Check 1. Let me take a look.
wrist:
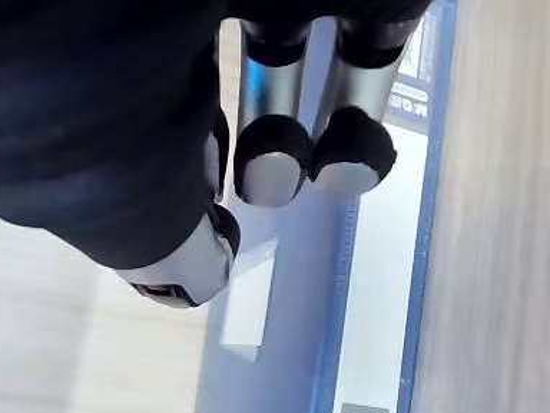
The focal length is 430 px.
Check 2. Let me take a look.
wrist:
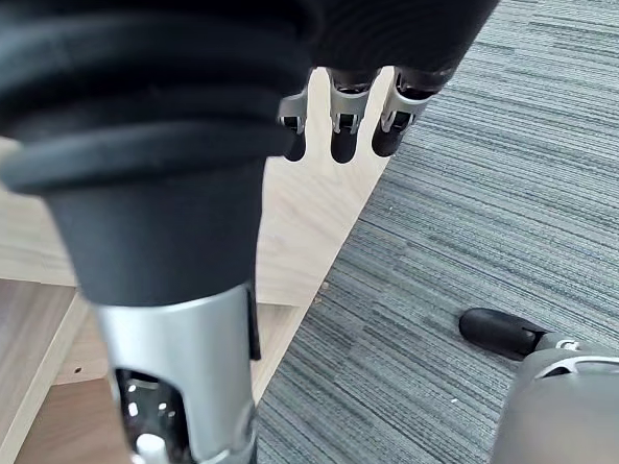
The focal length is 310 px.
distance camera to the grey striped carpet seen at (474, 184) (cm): 60
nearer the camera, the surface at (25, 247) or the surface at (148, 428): surface at (148, 428)
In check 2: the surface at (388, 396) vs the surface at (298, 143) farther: surface at (388, 396)
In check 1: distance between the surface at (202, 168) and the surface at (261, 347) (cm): 15
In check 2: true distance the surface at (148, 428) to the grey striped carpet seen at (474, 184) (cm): 65
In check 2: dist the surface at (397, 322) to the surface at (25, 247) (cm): 55
